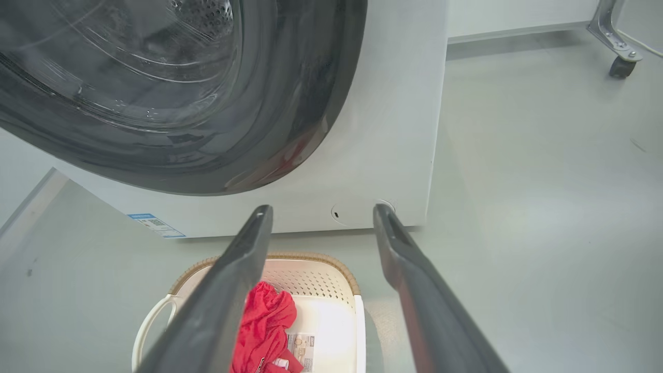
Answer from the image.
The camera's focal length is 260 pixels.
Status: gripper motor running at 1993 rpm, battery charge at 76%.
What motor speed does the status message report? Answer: The reported motor speed is 1993 rpm.
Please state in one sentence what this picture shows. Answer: The picture shows two gripper fingers in front of a white front-loading washing machine, with a light-coloured basket holding red fabric on the floor below it.
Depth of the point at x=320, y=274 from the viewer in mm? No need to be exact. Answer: Depth: 374mm.
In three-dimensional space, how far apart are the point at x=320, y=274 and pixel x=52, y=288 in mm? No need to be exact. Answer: It's about 834mm.
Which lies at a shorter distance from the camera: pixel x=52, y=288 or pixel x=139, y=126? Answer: That would be pixel x=139, y=126.
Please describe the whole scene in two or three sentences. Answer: A white front-loading machine with a large, dark, round door stands on a smooth grey-green floor. In front of it is a pale basket with a tan rim, containing a piece of red fabric. Two dark gripper fingers extend into view from the bottom, and a small dark wheel on a metal support is visible at the upper right.
